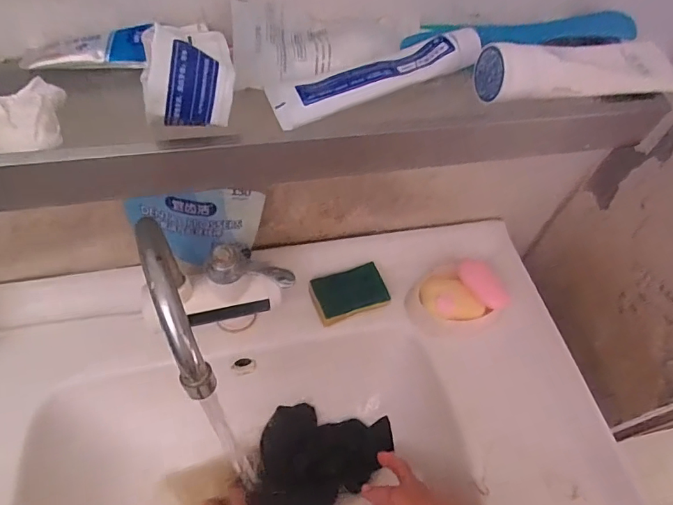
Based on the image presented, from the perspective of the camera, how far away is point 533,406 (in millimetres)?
585

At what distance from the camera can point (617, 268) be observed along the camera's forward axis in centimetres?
59.9

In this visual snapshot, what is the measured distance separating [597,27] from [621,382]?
459 mm

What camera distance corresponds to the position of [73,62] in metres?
0.333

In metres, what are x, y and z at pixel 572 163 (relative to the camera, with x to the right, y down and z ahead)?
(0.387, -0.145, 0.748)

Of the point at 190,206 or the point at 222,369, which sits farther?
the point at 222,369

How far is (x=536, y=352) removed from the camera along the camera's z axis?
59.7cm

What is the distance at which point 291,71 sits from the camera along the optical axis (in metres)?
0.336

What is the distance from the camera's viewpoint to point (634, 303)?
57.9 centimetres

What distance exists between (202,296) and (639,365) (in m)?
0.554

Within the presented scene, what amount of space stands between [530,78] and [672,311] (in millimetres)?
375

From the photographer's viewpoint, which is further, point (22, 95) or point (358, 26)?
point (358, 26)

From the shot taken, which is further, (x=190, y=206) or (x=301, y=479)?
(x=301, y=479)

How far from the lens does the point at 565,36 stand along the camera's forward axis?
40.6cm

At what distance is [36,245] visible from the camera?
529mm

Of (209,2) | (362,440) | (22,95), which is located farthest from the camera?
(362,440)

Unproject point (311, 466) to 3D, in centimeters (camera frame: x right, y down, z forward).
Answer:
(-3.3, 28.3, 60.6)

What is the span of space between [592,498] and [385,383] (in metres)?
0.269

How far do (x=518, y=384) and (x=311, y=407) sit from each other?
0.280m

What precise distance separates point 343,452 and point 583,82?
1.708 feet

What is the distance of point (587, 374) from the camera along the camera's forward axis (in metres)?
0.671

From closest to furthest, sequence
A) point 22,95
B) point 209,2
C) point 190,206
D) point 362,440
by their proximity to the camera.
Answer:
point 22,95 → point 209,2 → point 190,206 → point 362,440

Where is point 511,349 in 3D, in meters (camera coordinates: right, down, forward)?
(0.237, 0.132, 0.617)
